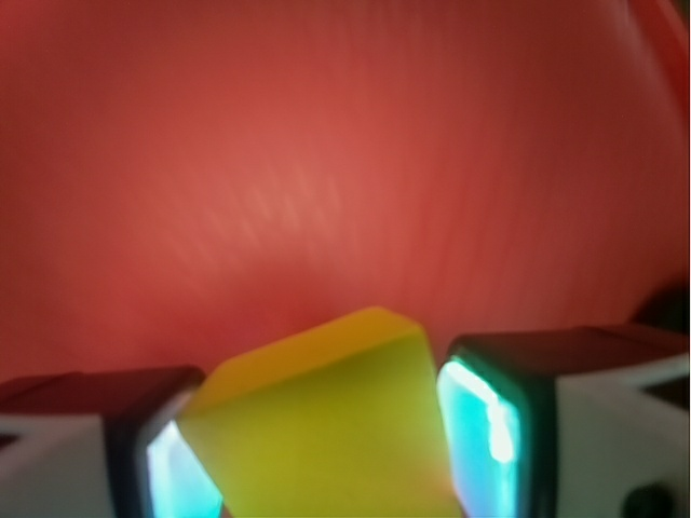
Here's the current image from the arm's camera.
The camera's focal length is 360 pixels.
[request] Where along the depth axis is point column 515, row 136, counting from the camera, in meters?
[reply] I'd say 0.100m.
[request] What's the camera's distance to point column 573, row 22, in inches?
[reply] Estimated at 4.0in.
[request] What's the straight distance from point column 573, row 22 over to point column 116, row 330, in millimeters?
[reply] Just about 162mm.
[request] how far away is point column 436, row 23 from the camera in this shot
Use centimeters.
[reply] The depth is 9.6cm.
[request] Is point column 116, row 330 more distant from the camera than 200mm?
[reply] no
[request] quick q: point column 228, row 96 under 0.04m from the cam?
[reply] no
